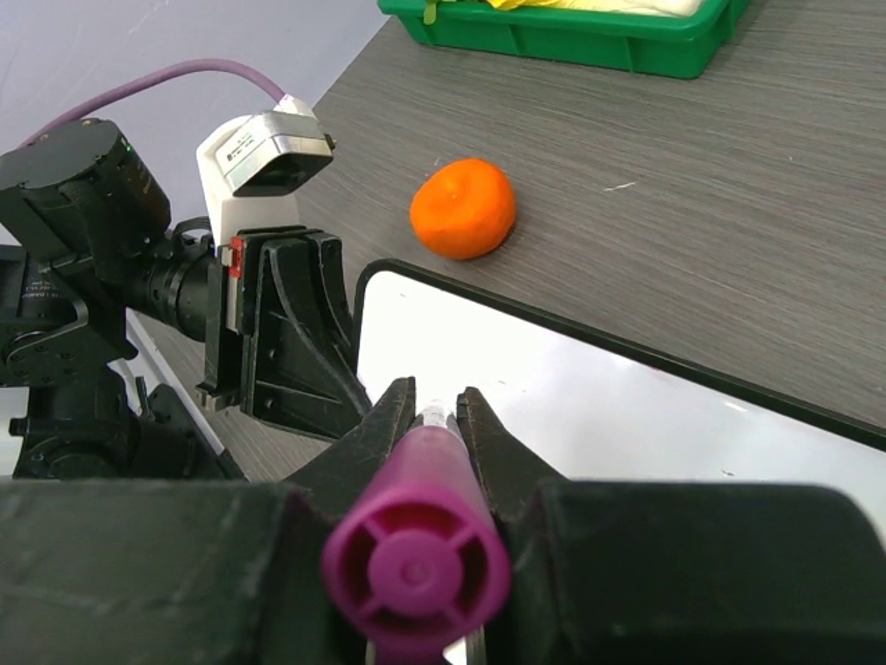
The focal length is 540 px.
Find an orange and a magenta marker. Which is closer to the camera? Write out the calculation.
Orange: at (463, 211), depth ≈ 40.5 cm
Magenta marker: at (417, 567), depth ≈ 5.3 cm
Depths: 5.3 < 40.5
Closer to the camera: magenta marker
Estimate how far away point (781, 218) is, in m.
0.349
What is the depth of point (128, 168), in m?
0.271
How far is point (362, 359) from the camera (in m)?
0.290
